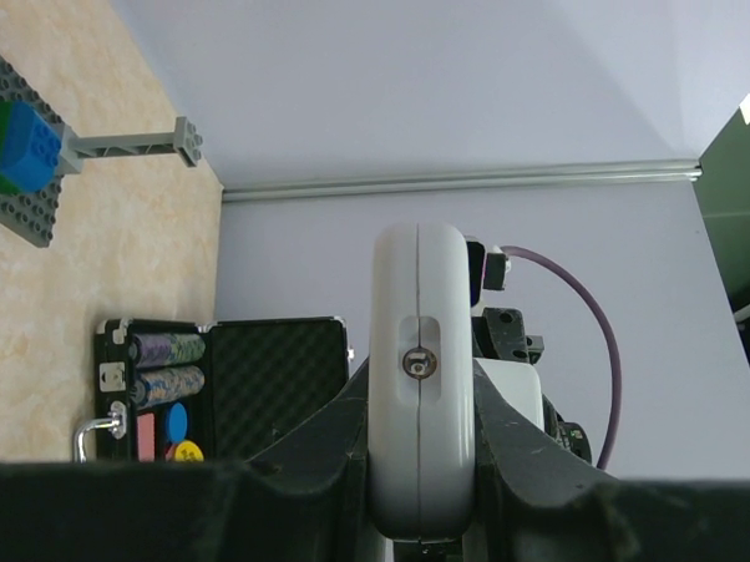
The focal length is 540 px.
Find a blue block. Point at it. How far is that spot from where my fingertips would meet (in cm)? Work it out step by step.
Where the fingertips would meet: at (422, 369), depth ≈ 14.9 cm
Blue block: at (34, 143), depth ≈ 40.6 cm
Ahead = object depth - fingertip depth = 40.6 - 14.9 = 25.7 cm
Right of the fingertips ≈ -29.6 cm
Down from the fingertips ≈ -13.8 cm
Distance = sqrt(ahead^2 + right^2 + down^2) = sqrt(25.7^2 + (-29.6)^2 + (-13.8)^2) = 41.6 cm
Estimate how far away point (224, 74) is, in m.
0.780
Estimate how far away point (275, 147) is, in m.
0.947
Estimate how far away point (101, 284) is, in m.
0.575
